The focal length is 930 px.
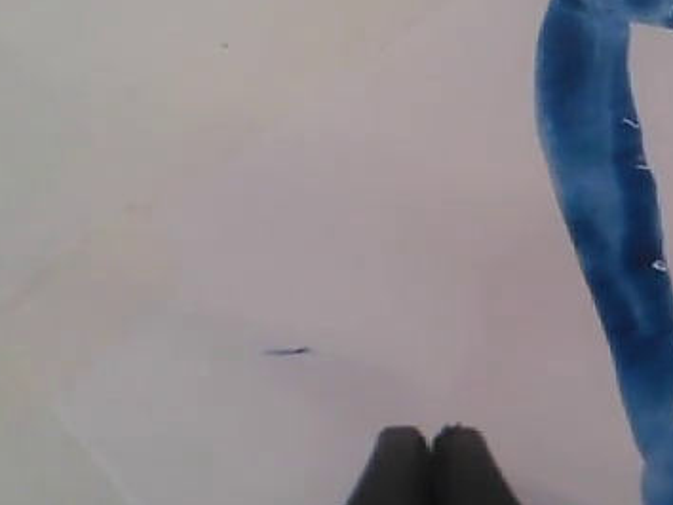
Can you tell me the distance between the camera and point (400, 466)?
10.1 centimetres

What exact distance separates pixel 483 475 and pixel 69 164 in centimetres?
11.4

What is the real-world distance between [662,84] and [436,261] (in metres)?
0.060

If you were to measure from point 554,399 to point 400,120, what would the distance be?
0.063 m

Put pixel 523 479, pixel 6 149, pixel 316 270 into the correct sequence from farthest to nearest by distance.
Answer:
pixel 6 149 > pixel 316 270 > pixel 523 479

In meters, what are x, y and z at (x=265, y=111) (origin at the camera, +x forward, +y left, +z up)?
(0.185, 0.014, 0.028)

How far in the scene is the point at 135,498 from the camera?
0.489 feet

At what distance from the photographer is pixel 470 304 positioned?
6.23 inches

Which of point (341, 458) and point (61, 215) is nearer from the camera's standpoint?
point (341, 458)

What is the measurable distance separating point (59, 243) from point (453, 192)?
7.1cm

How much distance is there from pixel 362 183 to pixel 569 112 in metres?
0.043

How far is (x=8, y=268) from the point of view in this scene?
172mm

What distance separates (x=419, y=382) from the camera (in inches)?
5.99

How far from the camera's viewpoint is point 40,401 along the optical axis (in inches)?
6.26

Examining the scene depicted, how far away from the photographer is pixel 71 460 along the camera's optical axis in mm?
153

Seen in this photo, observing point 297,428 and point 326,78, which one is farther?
point 326,78

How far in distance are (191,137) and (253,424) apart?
6.0 centimetres

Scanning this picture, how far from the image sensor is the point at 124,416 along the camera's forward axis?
0.156m

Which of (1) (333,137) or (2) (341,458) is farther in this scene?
(1) (333,137)

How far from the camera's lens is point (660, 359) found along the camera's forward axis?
0.489 ft

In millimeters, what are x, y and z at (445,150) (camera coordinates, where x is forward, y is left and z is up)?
(175, -21, 19)

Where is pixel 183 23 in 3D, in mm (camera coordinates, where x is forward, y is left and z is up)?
(199, 32, 48)

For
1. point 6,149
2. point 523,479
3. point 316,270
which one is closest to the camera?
point 523,479
